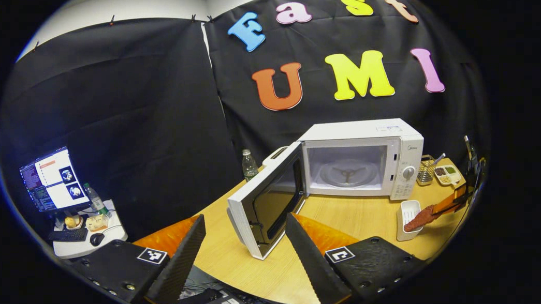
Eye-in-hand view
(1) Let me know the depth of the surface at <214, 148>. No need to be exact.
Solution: The z-distance from the camera to the surface at <214, 148> is 973 millimeters.
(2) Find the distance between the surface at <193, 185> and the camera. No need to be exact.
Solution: The depth of the surface at <193, 185> is 896 millimeters.
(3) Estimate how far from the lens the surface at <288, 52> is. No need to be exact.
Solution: In camera coordinates, the surface at <288, 52> has a depth of 788 millimeters.
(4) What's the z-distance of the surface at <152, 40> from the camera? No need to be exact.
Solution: The range from the camera to the surface at <152, 40> is 567 millimeters.
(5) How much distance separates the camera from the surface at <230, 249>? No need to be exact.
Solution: From where the picture was taken, the surface at <230, 249> is about 382 millimeters away.
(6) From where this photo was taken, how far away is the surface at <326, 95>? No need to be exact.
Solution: Relative to the camera, the surface at <326, 95> sits at a depth of 809 millimeters.
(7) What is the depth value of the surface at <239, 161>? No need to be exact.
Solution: Looking through the camera, the surface at <239, 161> is about 1127 millimeters away.
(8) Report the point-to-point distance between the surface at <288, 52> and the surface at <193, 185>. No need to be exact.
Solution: Measured in 3D, the distance from the surface at <288, 52> to the surface at <193, 185> is 1053 millimeters.
